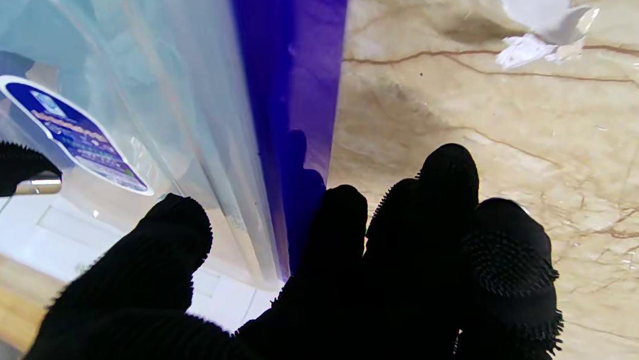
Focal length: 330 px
Operator: In this image, which is closer: pixel (232, 290) or the blue handle near (291, 78)?
Robot: The blue handle near (291, 78)
Operator: I want to know how far pixel (391, 19) is from the camera. (in millimetres)
Robot: 115 mm
Operator: Estimate the real-world distance between pixel (616, 30) and the blue handle near (291, 78). (in millimetres)
Robot: 116 mm
Operator: Need to know the nearer one: pixel (622, 36) or pixel (621, 337).
Robot: Pixel (622, 36)
Operator: What's the 3D distance pixel (608, 320) to pixel (622, 36)? (in millimetres)
Robot: 224 mm
